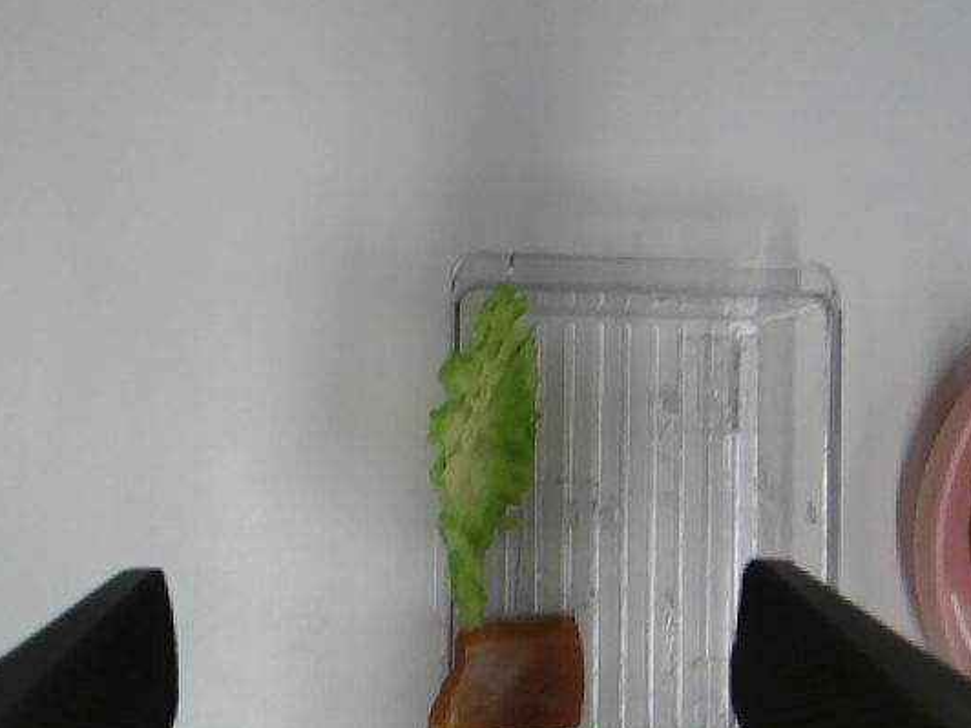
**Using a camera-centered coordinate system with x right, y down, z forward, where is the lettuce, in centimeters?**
0.9, 0.5, 29.8

